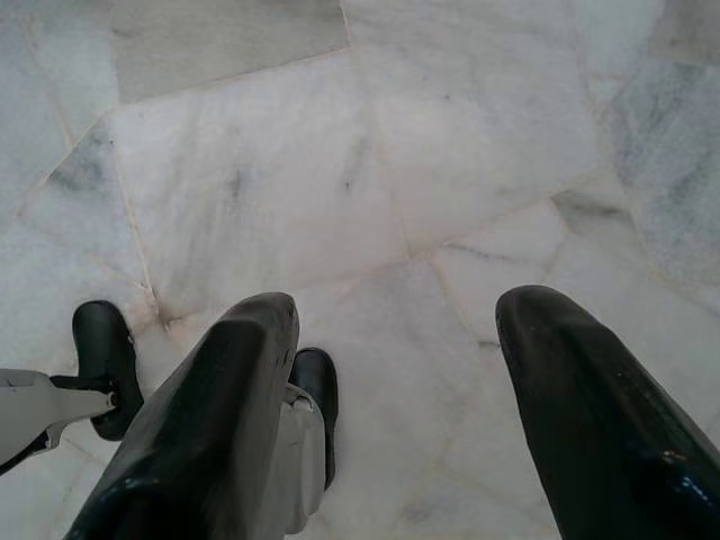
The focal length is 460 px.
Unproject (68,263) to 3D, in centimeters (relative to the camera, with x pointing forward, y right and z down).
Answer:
(61.6, -39.4, 0.0)

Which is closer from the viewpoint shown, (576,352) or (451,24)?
(576,352)

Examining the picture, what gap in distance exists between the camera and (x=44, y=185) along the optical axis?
2.014 ft

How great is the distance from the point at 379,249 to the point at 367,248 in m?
0.017

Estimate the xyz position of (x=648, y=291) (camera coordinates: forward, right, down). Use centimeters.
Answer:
(63.0, 40.2, 3.9)

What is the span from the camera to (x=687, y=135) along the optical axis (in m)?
0.634

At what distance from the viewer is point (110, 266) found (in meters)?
0.615

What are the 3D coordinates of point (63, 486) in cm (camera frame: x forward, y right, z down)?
(62.0, -40.1, 30.3)

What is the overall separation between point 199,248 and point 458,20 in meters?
0.474

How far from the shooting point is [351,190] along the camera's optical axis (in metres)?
0.623

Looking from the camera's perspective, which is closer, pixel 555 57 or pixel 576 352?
pixel 576 352

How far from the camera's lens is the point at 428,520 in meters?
0.614

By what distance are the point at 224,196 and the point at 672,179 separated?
0.621 m

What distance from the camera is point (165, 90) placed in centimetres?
61.9

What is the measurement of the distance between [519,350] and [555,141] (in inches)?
24.77

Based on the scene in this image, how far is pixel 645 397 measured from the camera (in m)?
0.060

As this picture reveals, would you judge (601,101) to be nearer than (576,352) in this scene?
No

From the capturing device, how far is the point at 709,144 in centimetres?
63.4

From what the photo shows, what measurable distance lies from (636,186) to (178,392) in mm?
714

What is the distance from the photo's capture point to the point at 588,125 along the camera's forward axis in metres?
0.635

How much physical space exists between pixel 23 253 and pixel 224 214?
10.80 inches
